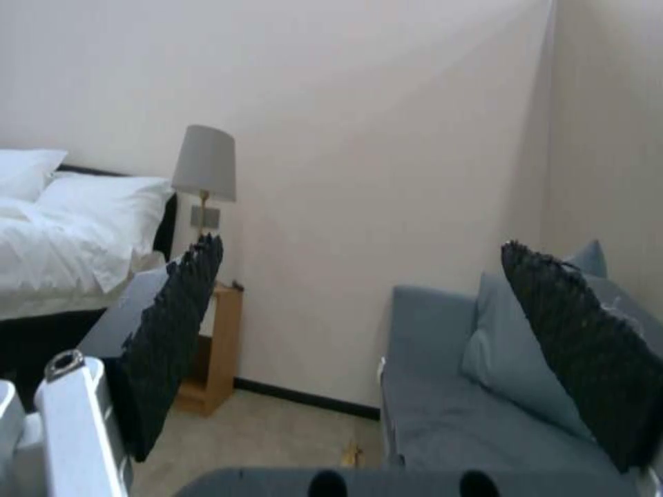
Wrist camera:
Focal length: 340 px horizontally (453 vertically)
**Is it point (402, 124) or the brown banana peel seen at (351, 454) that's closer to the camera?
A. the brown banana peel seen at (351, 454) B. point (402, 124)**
A

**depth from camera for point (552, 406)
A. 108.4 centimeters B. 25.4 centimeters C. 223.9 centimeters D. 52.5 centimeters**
A

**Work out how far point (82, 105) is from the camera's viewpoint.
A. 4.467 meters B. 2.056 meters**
B

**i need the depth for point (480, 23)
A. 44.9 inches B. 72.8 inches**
B

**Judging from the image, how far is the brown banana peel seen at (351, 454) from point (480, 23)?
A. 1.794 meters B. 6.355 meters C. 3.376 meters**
A

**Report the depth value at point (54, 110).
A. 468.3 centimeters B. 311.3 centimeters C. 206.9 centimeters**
C

